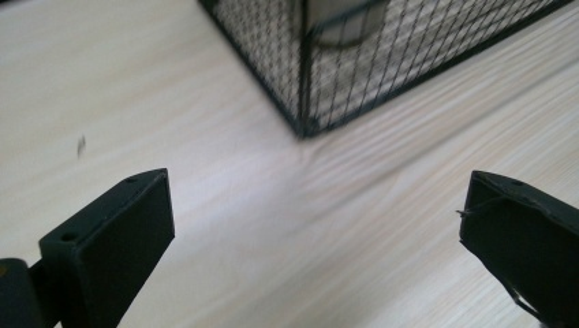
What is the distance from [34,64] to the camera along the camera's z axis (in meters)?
0.27

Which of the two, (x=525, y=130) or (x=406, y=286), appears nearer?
(x=406, y=286)

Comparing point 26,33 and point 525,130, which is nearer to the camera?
point 525,130

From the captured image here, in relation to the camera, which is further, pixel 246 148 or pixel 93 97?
pixel 93 97

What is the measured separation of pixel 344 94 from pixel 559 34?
0.20 metres

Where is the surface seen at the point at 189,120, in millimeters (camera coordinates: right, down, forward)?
(-81, -35, 238)

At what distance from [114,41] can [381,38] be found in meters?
0.25

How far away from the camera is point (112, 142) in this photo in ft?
0.76

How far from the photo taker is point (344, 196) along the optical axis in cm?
20.4

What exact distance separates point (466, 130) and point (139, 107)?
0.851 ft

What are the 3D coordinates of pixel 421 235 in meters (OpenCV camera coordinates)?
(0.085, 0.046, 0.190)

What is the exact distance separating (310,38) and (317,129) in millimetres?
91

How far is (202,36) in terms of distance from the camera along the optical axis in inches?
10.98

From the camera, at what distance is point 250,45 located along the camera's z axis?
0.884 ft

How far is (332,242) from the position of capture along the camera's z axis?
7.54 inches

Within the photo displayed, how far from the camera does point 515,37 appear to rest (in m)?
0.26

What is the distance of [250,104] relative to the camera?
0.793 feet
